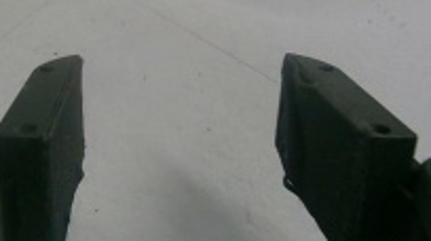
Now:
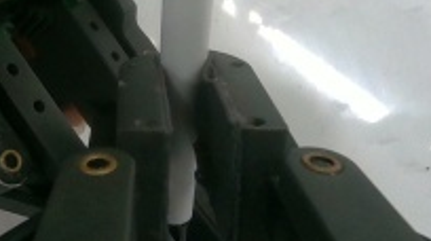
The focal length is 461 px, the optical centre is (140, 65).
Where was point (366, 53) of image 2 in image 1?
out of view
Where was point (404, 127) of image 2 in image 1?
out of view
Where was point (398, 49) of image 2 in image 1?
out of view
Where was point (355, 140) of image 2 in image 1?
out of view
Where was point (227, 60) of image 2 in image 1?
on the gripper
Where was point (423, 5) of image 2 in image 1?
out of view
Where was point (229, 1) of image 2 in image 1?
out of view
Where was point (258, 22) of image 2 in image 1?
out of view
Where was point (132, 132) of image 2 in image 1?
on the gripper
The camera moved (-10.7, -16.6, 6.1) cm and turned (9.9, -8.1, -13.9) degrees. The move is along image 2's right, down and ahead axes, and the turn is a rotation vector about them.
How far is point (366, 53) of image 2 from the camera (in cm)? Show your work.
Match in image 1: out of view, so can't triangulate
Estimated depth: about 20.3 cm
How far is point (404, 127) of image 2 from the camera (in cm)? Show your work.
Match in image 1: out of view, so can't triangulate
Estimated depth: about 18.7 cm
